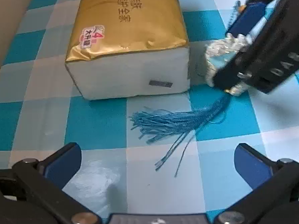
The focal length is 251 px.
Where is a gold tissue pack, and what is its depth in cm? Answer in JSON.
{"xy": [126, 19], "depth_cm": 19.8}
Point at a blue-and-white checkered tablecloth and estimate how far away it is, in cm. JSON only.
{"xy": [100, 126], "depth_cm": 21.1}
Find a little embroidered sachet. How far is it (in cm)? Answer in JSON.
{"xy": [219, 54], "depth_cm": 20.9}
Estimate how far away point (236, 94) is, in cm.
21.5
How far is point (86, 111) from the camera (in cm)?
22.1
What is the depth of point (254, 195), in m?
0.069
